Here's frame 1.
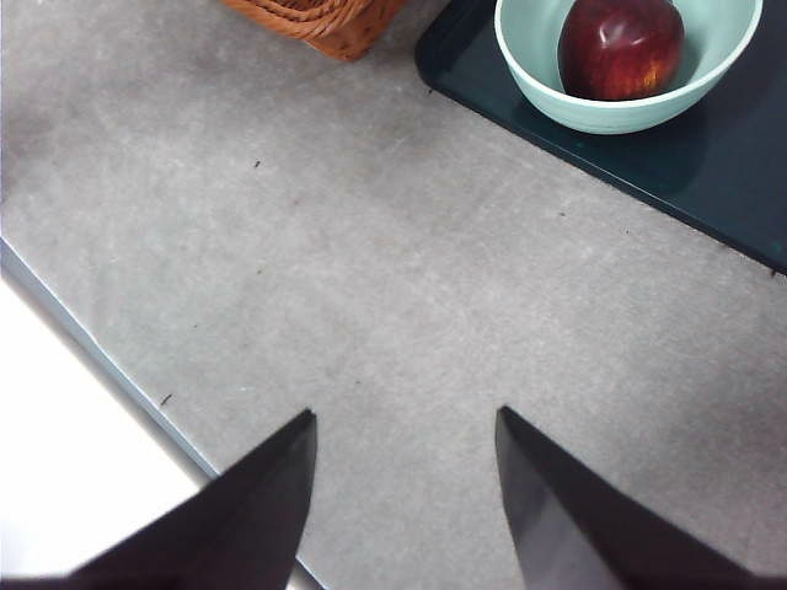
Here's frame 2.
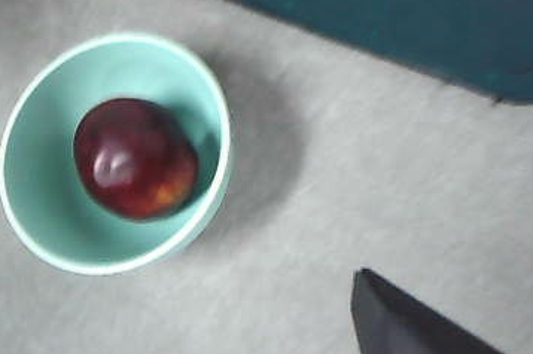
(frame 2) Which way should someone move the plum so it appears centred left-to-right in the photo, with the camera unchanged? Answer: Right.
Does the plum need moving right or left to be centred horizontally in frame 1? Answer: Left.
